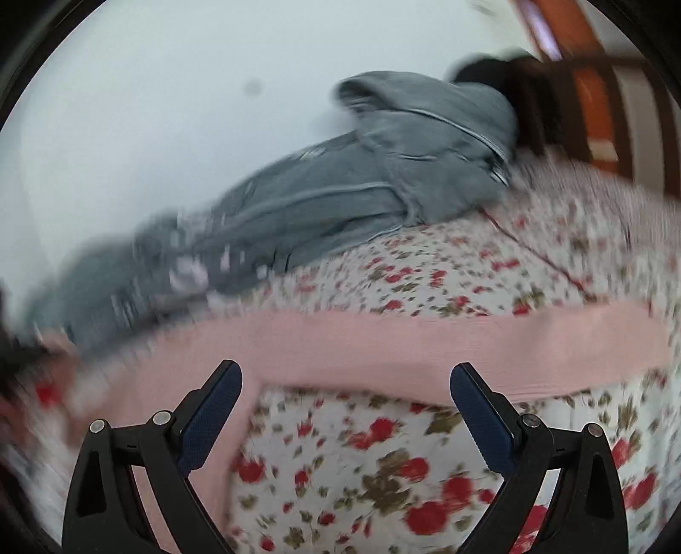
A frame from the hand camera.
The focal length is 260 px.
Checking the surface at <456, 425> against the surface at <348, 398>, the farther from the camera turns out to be the surface at <348, 398>.
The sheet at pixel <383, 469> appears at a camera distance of 13 cm.
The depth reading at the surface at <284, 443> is 17 cm.
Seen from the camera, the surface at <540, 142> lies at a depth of 42 cm.
